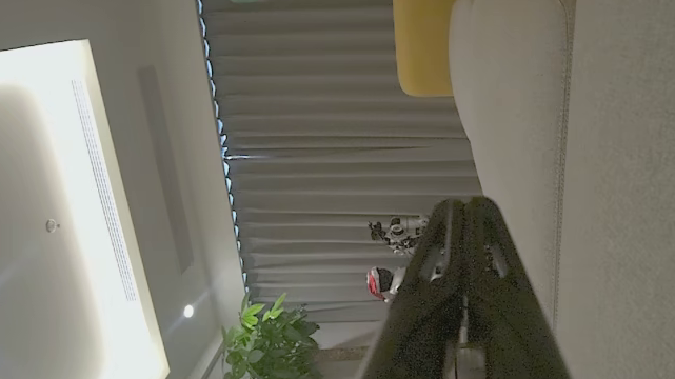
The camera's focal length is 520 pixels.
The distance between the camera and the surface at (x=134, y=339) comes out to 3.72m.
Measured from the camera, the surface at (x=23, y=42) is 2.81m away.
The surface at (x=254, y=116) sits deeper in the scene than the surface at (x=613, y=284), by 3.84m.
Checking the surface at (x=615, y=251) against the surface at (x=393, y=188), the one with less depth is the surface at (x=615, y=251).
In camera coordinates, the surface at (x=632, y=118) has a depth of 0.24m.
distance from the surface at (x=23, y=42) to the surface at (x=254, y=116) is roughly 1.58m
